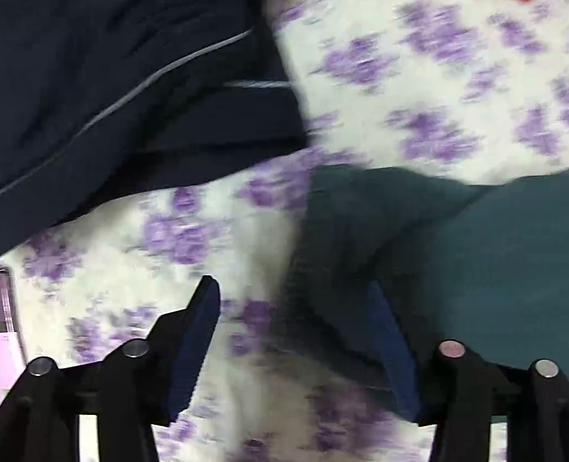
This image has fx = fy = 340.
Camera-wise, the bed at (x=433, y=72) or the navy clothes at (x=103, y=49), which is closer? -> navy clothes
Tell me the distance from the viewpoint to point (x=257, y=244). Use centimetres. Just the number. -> 19.5
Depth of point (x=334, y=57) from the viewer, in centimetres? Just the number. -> 21.0
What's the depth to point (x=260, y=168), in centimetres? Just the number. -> 20.1
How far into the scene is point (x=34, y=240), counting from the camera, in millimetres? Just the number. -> 181
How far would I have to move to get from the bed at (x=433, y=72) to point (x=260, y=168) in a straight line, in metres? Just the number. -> 0.147
